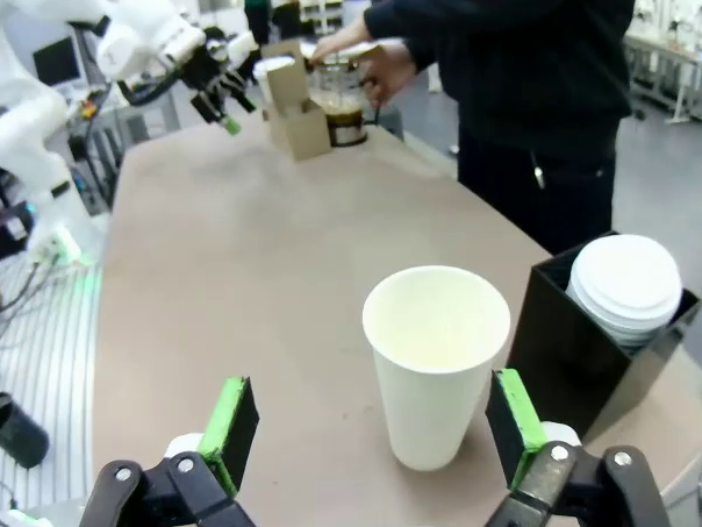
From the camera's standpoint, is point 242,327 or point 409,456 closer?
point 409,456

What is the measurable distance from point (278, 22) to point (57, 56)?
2.358 meters

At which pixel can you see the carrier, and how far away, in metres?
(299, 119), 0.772 metres

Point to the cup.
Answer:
(435, 361)

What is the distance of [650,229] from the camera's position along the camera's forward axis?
6.595 ft

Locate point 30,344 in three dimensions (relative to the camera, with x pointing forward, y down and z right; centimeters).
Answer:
(67.6, 15.9, -65.2)

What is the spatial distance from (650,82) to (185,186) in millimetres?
5572

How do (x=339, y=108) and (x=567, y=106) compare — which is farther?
(x=339, y=108)

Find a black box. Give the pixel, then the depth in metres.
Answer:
(551, 361), 0.305 metres

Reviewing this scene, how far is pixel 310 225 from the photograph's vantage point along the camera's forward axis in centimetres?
63.0

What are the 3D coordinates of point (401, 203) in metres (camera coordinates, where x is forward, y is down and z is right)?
(0.653, -0.094, 0.078)

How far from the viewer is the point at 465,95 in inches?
25.24

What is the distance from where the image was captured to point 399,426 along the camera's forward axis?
28.7 cm

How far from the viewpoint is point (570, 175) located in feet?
1.949

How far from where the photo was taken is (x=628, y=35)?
3372 mm

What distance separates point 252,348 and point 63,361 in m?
0.469

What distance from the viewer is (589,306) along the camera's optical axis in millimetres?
267

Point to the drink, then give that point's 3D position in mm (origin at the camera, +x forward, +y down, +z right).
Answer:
(348, 130), at (837, -270, -6)

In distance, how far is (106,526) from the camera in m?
0.064

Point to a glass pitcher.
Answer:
(343, 106)

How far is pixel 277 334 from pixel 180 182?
0.494 m
